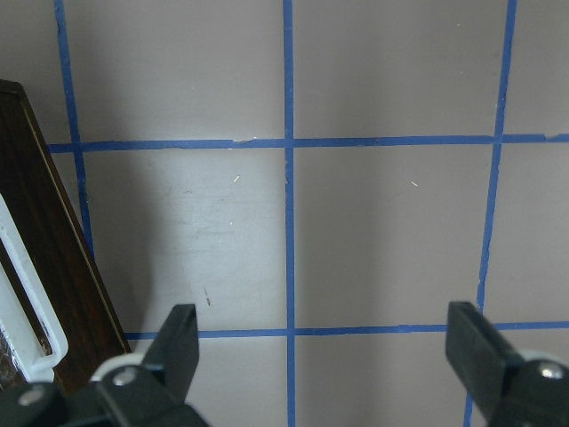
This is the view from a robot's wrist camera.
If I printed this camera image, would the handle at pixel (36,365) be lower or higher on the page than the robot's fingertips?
Lower.
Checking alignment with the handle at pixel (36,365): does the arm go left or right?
Left.
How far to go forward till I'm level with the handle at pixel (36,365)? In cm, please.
Approx. 15.7 cm.
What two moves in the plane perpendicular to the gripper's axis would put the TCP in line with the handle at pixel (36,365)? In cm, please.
Left 22.6 cm, down 12.4 cm.
